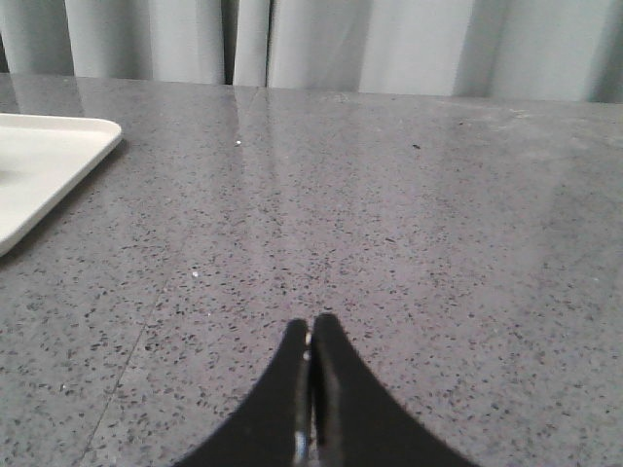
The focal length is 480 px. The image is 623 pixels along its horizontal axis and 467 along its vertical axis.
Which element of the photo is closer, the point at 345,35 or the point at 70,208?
the point at 70,208

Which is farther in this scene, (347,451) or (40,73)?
(40,73)

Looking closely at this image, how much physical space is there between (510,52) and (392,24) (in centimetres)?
15.8

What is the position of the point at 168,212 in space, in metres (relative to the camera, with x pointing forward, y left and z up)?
(0.313, 0.091, 0.006)

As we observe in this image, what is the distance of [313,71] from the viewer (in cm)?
61.2

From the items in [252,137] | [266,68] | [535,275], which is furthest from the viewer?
[266,68]

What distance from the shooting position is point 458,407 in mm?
190

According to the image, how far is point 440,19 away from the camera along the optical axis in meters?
0.579

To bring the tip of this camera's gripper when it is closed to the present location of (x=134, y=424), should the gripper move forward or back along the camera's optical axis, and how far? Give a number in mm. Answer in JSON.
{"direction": "forward", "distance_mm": 60}

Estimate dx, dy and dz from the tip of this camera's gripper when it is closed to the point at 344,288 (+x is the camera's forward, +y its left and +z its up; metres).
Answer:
(0.136, -0.016, -0.003)

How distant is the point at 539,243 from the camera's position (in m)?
0.301

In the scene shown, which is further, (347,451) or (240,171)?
(240,171)

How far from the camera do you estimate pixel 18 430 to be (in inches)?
6.77

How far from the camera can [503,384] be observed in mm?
201

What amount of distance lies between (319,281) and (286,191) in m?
0.112

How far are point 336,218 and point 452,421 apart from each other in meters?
0.159

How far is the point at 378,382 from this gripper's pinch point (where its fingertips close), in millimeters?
35

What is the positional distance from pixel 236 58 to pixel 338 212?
0.351 meters

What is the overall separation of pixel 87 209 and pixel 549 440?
0.922 feet

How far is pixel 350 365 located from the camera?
88 millimetres

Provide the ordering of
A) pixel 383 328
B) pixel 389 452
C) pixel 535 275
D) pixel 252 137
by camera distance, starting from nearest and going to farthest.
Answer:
pixel 389 452
pixel 383 328
pixel 535 275
pixel 252 137

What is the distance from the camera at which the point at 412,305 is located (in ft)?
0.797

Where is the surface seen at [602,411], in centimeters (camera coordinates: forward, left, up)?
(19.2, -11.7, -7.5)

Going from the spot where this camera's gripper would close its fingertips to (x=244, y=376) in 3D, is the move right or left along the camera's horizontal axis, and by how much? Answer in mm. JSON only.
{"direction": "left", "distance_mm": 29}

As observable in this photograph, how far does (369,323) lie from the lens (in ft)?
0.754

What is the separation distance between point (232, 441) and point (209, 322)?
0.536 ft

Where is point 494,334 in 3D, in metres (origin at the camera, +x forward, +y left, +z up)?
(0.228, -0.088, -0.053)
